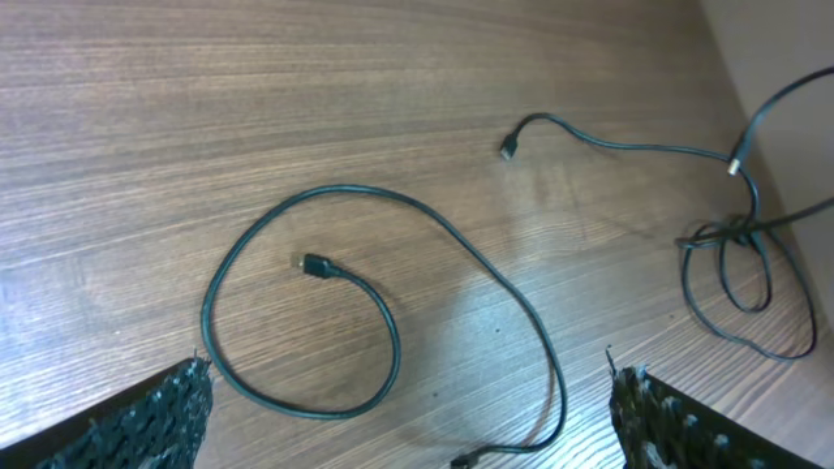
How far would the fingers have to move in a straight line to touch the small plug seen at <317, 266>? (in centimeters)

23.3 cm

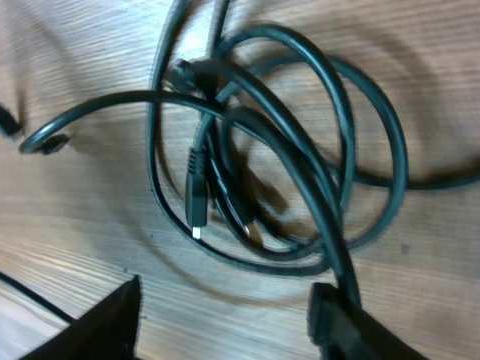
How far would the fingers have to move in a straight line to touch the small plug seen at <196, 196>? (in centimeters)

8.6 cm

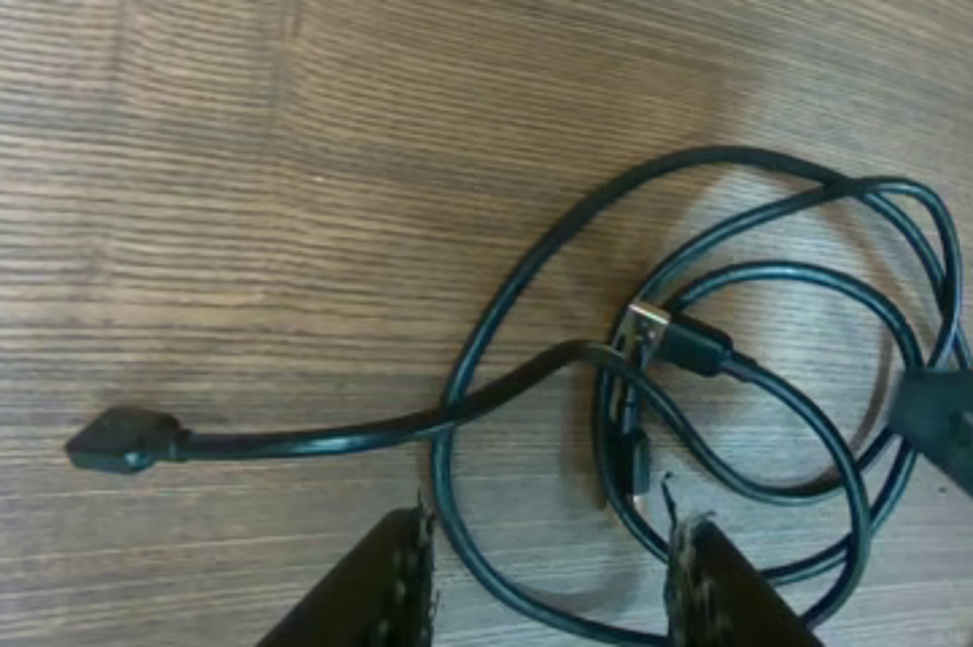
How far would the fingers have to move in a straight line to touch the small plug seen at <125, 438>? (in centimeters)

14.0 cm

